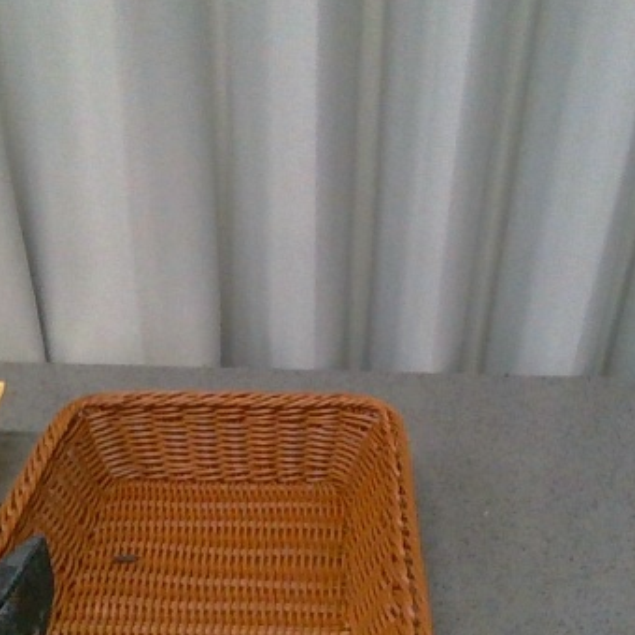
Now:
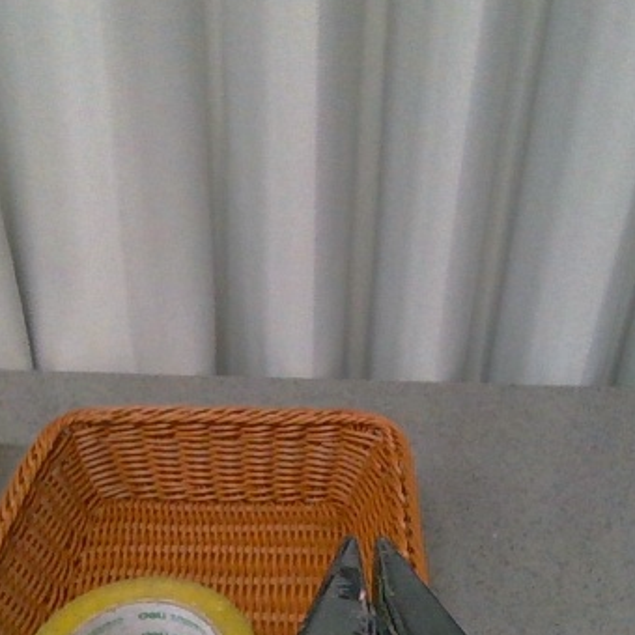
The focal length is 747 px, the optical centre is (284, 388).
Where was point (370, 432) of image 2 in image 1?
[368, 414]
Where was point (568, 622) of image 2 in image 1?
[554, 591]
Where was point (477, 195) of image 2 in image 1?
[470, 192]
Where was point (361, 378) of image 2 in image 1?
[360, 369]
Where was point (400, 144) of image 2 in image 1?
[396, 144]
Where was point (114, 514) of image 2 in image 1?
[125, 493]
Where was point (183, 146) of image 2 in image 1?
[190, 147]
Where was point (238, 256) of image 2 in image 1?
[242, 252]
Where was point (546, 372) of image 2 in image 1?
[538, 363]
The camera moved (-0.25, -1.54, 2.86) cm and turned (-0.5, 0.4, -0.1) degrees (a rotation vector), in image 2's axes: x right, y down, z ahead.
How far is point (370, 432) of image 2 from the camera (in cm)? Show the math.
In image 1: (368, 414)
Lens distortion: small
Corrected for the turn = (368, 414) rotated by (0.5, -0.4, 0.1) degrees = (363, 408)
Parallax in y = 408 - 432 = -24 px
Pixels from centre = 408 - 388 = 20 px
Depth = (focal length * move down - pixels from centre * move ahead) / parallax = (747 * (-1.54) - 20 * 2.86) / (-24) = (-1150.38 - 57.2) / (-24) = -1207.58 / (-24) = 50.3 cm
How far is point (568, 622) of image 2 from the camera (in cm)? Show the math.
In image 1: (554, 591)
Lens distortion: small
Corrected for the turn = (554, 591) rotated by (0.5, -0.4, 0.1) degrees = (547, 584)
Parallax in y = 584 - 622 = -38 px
Pixels from centre = 584 - 388 = 196 px
Depth = (focal length * move down - pixels from centre * move ahead) / parallax = (747 * (-1.54) - 196 * 2.86) / (-38) = (-1150.38 - 560.56) / (-38) = -1710.94 / (-38) = 45.0 cm
